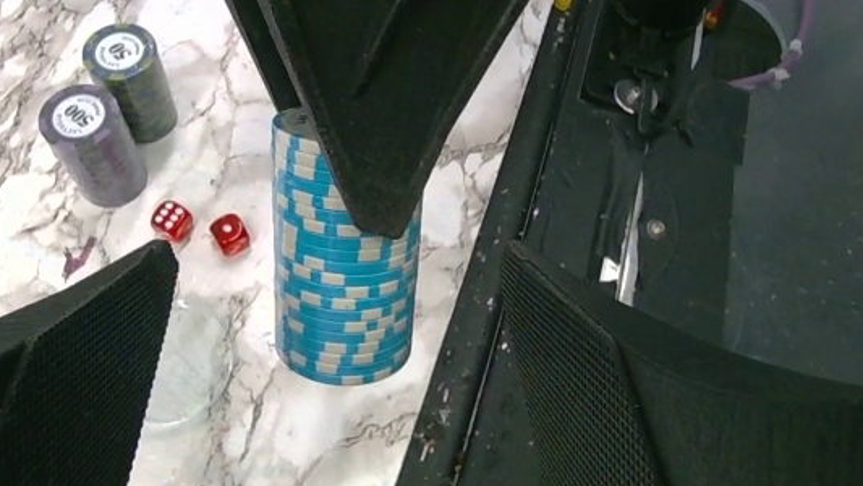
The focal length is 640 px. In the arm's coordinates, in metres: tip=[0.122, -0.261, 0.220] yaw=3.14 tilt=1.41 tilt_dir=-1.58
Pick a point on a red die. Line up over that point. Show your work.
Red die: at (227, 229)
Going straight down, the gripper lands at: (335, 269)
Offset right in the picture ≈ -0.059 m
Offset up in the picture ≈ 0.096 m
Picture right, in the arm's axes = (cos(yaw), sin(yaw)) = (cos(3.14), sin(3.14)) = (-1.000, 0.002)
Picture up, in the arm's axes = (-sin(yaw), cos(yaw)) = (-0.002, -1.000)
Move = offset right · picture right + offset up · picture up = -0.059 · (-1.000, 0.002) + 0.096 · (-0.002, -1.000) = (0.059, -0.096) m
New position = tip + move = (0.122, -0.261) + (0.059, -0.096) = (0.181, -0.357) m
Length of the move = √(0.059² + (-0.096)²) = 0.113 m
Already lined up (within 0.02 m)? 0.113 ≥ 0.02, so no
